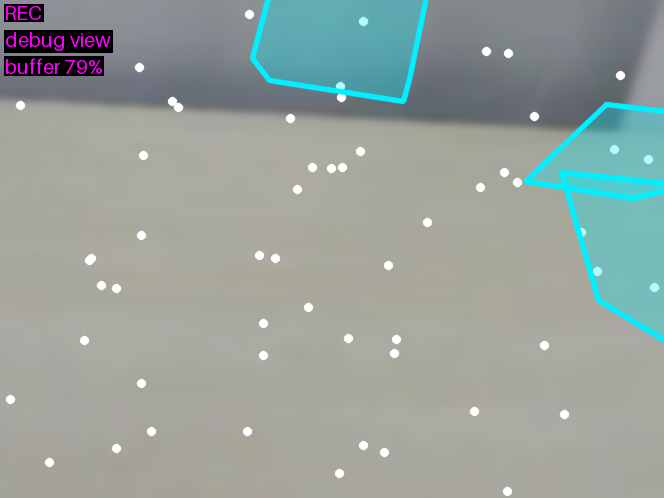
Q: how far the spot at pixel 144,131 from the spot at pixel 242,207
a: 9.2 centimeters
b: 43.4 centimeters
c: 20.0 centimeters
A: a
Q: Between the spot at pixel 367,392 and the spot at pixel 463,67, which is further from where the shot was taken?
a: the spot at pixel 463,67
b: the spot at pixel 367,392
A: a
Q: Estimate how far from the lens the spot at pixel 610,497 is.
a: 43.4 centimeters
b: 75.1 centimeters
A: a
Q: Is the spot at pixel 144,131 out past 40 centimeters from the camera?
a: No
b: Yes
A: b
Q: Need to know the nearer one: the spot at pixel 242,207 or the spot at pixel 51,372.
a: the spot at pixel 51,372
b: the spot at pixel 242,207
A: a
